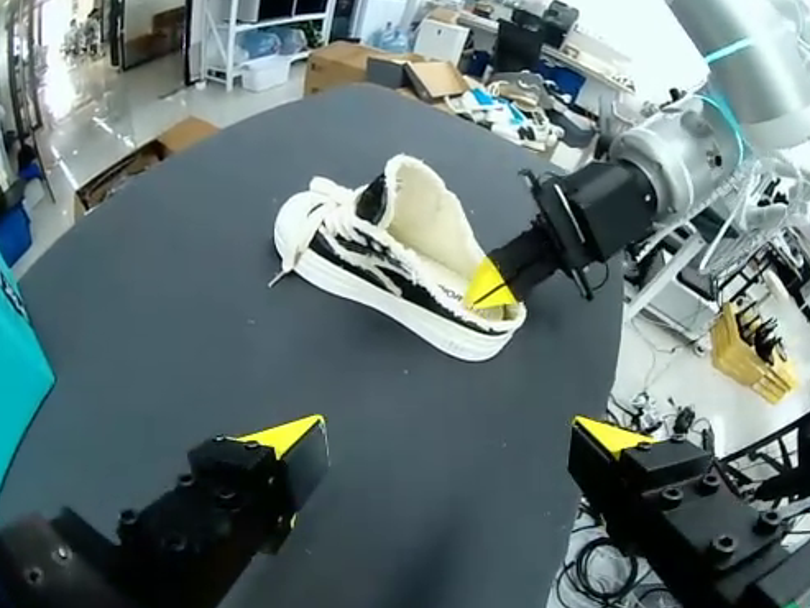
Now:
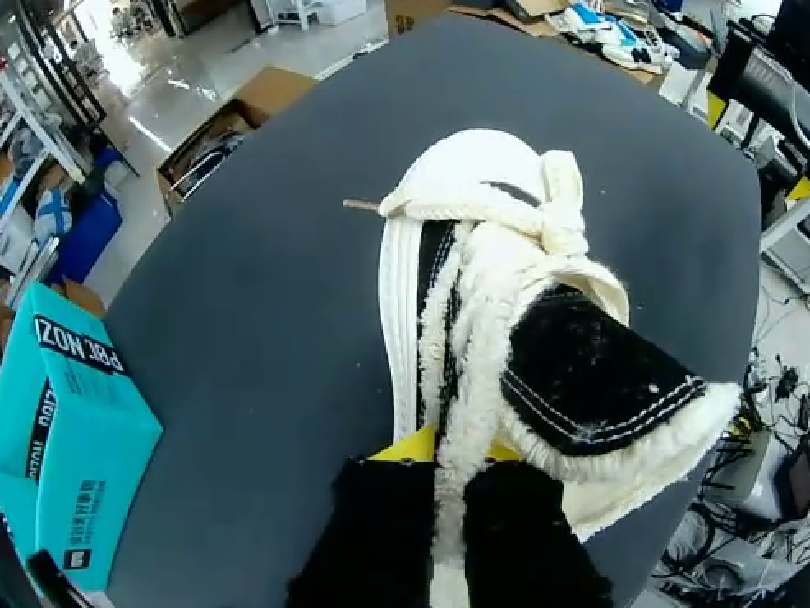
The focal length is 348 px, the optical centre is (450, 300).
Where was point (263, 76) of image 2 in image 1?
[183, 125]
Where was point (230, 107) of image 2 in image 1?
[150, 147]
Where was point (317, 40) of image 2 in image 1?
[238, 103]
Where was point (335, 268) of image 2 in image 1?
[236, 252]
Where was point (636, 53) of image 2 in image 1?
[522, 131]
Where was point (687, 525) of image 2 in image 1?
[604, 559]
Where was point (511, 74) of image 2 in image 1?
[402, 130]
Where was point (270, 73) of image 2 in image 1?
[190, 122]
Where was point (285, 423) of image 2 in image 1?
[172, 377]
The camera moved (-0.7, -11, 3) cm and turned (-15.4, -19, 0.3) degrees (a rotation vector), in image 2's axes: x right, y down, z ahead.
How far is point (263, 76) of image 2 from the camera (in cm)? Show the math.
Match in image 1: (183, 125)
Lens distortion: too large to triangulate
Estimated depth ~ 114.3 cm
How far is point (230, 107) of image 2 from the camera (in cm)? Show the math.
Match in image 1: (150, 147)
Lens distortion: too large to triangulate
Estimated depth ~ 111.0 cm
